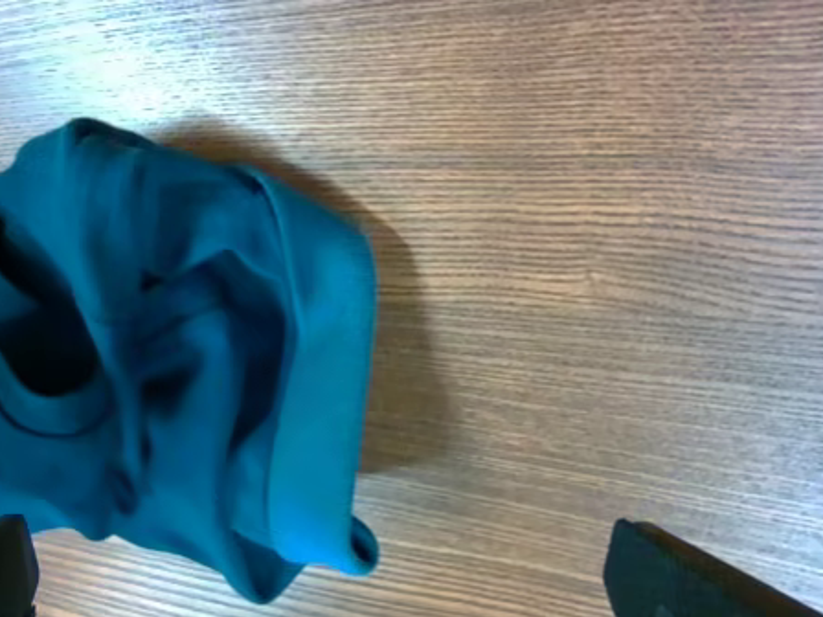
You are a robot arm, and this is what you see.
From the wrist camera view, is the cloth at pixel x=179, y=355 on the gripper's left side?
Yes
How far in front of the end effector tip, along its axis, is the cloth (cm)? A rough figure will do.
13 cm
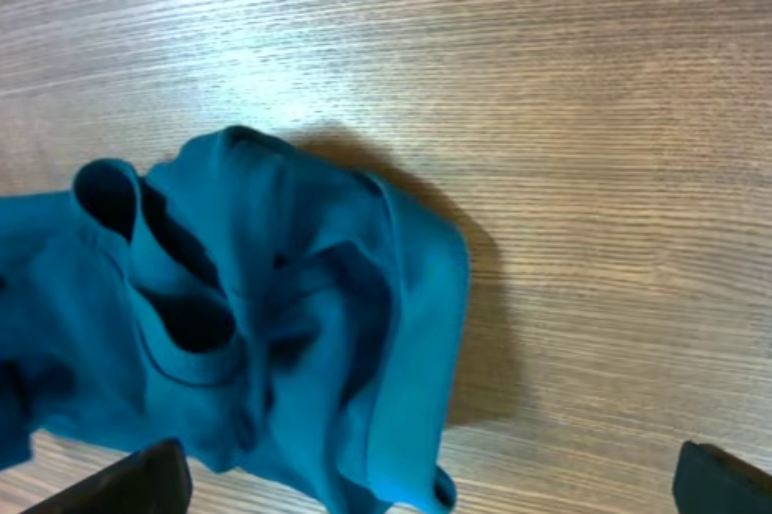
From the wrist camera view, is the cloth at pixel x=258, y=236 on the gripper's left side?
Yes
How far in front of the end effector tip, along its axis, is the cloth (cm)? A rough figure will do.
12 cm
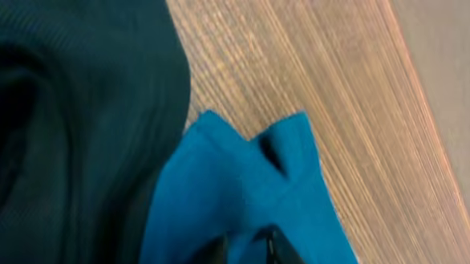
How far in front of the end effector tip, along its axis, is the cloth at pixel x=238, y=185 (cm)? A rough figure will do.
2 cm
